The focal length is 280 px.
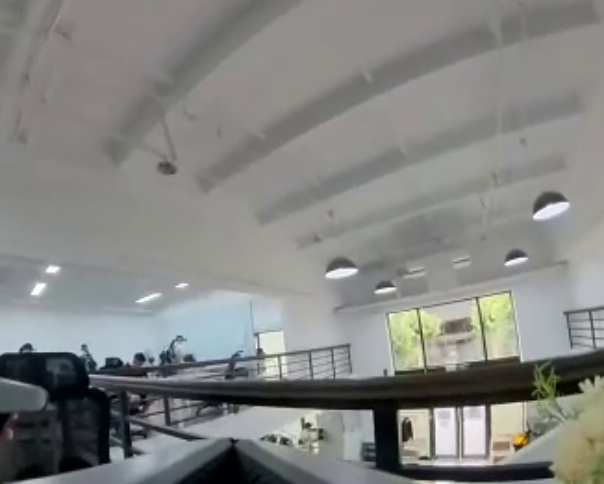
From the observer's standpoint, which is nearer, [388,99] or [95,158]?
[95,158]

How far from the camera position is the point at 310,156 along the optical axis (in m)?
4.175

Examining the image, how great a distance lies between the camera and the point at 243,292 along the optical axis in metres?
4.735

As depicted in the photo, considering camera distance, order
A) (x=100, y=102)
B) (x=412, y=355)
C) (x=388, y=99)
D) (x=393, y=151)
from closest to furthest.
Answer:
(x=100, y=102) → (x=388, y=99) → (x=393, y=151) → (x=412, y=355)

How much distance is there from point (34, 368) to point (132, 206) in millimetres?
2959

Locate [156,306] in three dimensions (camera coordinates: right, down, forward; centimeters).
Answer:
(-285.5, 121.8, 491.0)

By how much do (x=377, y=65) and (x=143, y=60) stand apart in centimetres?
234.7

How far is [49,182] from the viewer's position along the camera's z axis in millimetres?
2290

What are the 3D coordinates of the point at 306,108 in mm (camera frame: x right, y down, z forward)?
(95, -1622, 3418)

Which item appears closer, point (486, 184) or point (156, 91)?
point (156, 91)

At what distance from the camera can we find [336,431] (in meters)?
6.261

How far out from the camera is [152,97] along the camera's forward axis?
243.6cm

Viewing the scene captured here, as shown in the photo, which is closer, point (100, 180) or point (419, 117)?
point (100, 180)

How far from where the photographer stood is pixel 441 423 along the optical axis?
5.305 metres

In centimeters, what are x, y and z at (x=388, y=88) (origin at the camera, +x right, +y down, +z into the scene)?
(98.2, -170.0, 306.7)

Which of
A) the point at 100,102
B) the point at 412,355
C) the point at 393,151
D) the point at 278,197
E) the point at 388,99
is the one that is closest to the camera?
the point at 100,102

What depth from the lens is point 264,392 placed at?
746 millimetres

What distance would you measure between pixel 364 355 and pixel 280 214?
3782 mm

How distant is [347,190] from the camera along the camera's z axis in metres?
4.694

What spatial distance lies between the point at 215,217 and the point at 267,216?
113.2cm

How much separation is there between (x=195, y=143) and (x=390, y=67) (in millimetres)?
2457

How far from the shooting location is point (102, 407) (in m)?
0.749

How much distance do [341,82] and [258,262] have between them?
10.179 ft
